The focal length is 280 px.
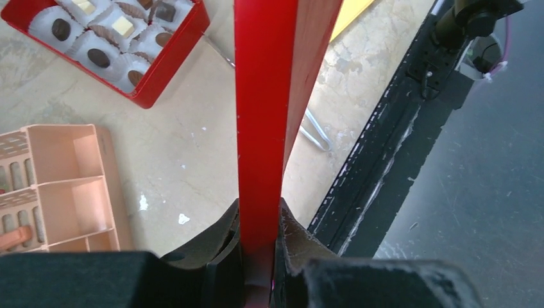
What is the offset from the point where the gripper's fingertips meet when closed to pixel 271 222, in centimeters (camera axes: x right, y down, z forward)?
(0.6, -0.4, -5.8)

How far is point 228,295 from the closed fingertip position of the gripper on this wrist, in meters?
0.074

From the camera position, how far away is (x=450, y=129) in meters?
0.463

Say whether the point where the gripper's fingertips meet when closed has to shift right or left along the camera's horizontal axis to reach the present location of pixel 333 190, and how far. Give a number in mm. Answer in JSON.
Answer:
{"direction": "right", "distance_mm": 101}

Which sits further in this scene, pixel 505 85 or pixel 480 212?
pixel 505 85

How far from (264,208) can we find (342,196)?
1.251 ft

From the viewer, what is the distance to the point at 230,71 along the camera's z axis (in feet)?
1.564

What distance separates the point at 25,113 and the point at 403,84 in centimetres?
64.5

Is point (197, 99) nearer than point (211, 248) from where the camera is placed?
No

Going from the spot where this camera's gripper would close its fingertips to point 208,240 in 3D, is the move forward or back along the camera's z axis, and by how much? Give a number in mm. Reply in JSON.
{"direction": "back", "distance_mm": 62}

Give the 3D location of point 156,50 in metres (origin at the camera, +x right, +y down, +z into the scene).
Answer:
(-0.203, -0.180, 0.465)

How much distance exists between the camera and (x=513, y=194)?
0.450 metres

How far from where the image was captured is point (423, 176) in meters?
0.452

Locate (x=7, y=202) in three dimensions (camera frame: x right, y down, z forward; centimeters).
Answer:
(-39.1, 6.7, 39.7)

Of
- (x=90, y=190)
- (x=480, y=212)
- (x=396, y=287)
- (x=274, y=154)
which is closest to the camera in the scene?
(x=396, y=287)

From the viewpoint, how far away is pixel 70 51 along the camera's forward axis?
0.453m

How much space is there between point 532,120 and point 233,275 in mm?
600

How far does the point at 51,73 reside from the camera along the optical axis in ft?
1.539

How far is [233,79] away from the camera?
18.70 inches

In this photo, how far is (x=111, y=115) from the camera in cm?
46.2

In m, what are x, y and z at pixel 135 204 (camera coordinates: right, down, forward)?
(-0.228, 0.077, 0.443)

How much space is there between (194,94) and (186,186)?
0.511ft

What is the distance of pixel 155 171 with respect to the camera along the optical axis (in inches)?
17.76

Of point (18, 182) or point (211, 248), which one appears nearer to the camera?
point (211, 248)

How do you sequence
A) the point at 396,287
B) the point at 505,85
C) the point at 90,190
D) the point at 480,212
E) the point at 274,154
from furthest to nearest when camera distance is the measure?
the point at 505,85 > the point at 480,212 > the point at 90,190 > the point at 274,154 > the point at 396,287

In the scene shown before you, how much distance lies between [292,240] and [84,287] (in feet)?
0.205

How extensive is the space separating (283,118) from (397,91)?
1.530 ft
